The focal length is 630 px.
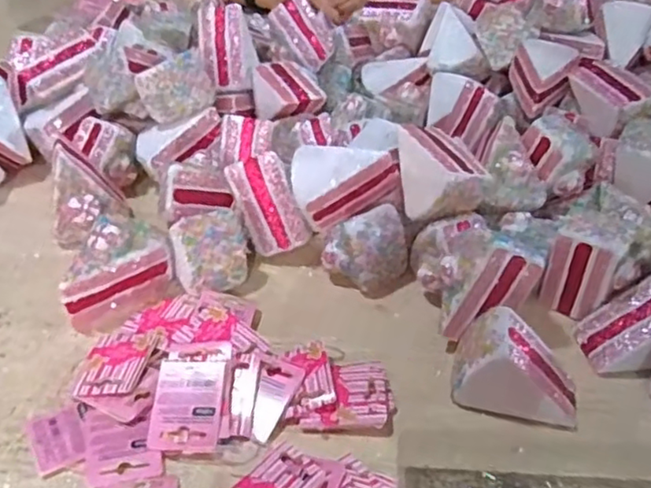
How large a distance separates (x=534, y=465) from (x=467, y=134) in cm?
39.6

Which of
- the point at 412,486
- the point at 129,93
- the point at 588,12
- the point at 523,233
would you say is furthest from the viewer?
the point at 588,12

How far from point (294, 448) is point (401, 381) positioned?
119 mm

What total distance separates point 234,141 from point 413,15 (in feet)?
1.211

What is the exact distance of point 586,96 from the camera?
0.657 metres

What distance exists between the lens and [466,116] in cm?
70.7

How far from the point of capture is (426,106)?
755 mm

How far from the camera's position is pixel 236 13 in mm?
698

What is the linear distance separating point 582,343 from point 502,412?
0.116m

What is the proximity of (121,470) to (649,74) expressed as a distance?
679 millimetres

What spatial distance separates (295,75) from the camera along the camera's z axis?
69.7 cm

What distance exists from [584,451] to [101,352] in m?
0.361

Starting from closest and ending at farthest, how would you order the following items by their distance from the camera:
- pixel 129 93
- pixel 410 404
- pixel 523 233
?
pixel 410 404
pixel 523 233
pixel 129 93

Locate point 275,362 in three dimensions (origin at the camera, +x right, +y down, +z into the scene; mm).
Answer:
(-36, 90, 477)

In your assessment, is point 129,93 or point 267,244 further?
point 129,93

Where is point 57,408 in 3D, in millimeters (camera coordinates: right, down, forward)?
(-189, 116, 454)

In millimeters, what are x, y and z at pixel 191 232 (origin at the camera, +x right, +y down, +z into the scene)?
(-109, -9, 524)

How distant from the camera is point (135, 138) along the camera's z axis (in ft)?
2.187

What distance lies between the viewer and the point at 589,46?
738 millimetres

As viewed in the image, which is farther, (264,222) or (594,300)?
(264,222)

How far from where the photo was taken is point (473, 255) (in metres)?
0.483

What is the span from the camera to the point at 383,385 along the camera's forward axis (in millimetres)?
463

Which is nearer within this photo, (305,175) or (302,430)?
(302,430)
